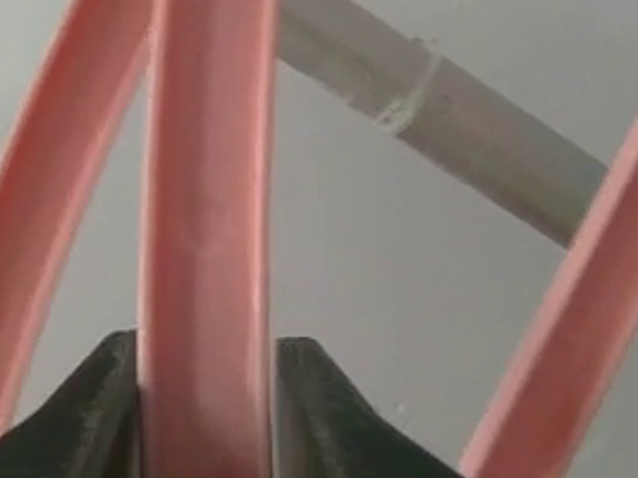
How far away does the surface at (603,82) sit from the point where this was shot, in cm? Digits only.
40.0
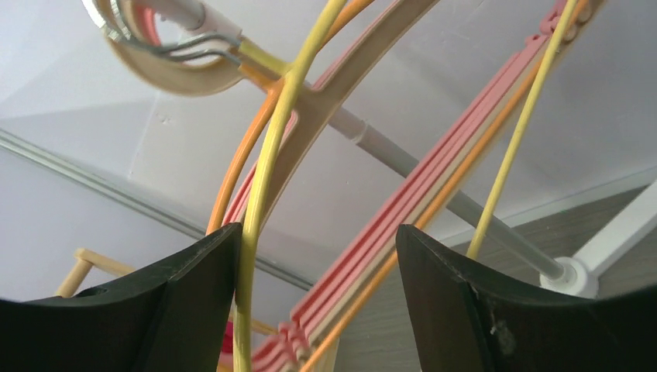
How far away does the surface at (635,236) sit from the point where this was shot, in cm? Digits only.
39.9
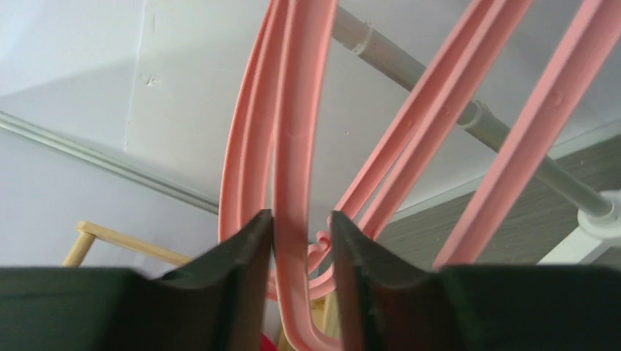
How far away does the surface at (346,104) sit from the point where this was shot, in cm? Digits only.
49.0
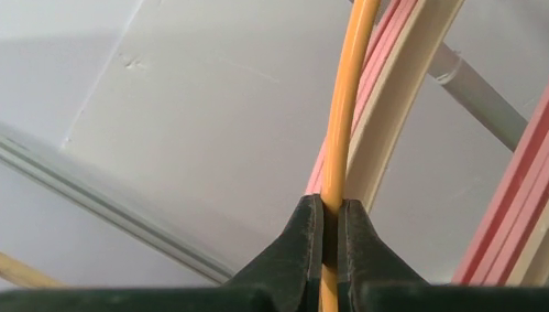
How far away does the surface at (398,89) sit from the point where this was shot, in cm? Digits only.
17.8
